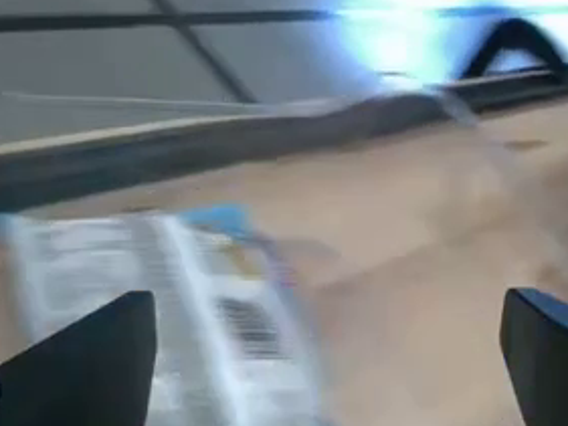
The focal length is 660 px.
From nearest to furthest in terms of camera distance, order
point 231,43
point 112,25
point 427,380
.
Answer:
point 427,380 → point 112,25 → point 231,43

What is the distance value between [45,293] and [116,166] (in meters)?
0.115

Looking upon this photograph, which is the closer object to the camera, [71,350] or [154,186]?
[71,350]

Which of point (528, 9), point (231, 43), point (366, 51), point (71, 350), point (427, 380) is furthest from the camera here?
point (528, 9)

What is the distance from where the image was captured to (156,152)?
0.354 metres

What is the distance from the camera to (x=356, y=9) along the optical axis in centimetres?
309.5

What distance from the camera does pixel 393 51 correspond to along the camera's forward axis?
9.521 feet

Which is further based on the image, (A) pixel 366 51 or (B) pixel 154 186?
(A) pixel 366 51

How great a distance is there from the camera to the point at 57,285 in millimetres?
239

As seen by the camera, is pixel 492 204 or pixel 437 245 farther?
pixel 492 204

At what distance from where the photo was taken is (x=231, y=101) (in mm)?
2148

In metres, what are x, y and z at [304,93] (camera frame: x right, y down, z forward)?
(0.072, -0.429, 2.351)

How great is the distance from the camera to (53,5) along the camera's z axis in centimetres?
217.6

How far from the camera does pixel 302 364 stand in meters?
0.251

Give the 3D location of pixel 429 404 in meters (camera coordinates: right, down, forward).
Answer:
(0.070, 0.092, 0.315)

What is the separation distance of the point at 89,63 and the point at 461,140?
5.619 ft

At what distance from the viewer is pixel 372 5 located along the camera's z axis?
10.467 ft

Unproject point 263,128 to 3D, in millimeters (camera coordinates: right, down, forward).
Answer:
(-12, -52, 397)

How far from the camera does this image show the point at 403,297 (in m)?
0.363

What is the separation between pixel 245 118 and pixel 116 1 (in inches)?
84.77

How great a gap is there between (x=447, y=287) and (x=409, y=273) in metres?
0.025

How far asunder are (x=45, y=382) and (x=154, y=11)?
248.4 centimetres

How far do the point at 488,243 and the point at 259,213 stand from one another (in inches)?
6.39
